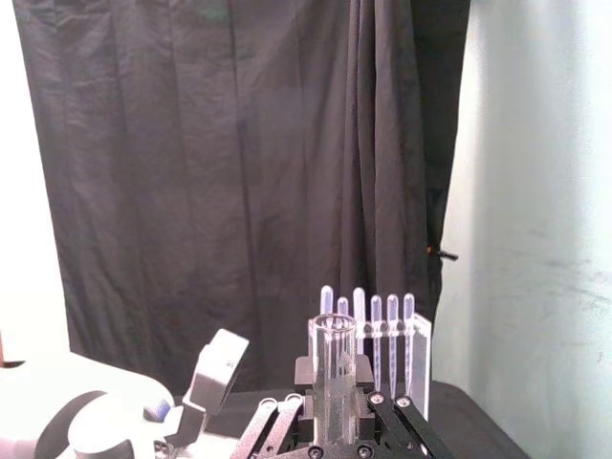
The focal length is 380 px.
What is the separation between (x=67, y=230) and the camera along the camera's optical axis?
4.004 feet

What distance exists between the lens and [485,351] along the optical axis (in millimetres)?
1126

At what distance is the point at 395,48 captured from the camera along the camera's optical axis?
0.810 m

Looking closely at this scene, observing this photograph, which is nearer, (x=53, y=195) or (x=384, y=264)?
(x=384, y=264)

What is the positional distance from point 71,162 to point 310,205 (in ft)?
2.571

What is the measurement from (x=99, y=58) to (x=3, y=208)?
1.931 feet

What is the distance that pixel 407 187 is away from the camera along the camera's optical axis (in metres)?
0.819

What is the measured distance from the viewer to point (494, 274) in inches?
42.11

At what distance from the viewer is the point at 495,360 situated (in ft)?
3.510

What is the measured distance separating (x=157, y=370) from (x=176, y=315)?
208 mm

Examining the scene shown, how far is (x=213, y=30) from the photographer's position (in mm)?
1101

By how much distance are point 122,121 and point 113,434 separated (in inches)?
42.29

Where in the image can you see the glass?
(332, 374)

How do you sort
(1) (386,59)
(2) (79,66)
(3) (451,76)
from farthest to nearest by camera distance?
1. (2) (79,66)
2. (3) (451,76)
3. (1) (386,59)

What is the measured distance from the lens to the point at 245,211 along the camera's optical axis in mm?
1156

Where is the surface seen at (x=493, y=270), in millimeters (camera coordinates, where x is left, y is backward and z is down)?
(-534, -1075, 107)

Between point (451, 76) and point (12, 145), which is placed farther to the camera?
point (12, 145)

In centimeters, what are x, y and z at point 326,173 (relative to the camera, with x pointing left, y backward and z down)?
(-5.3, -107.5, -16.9)
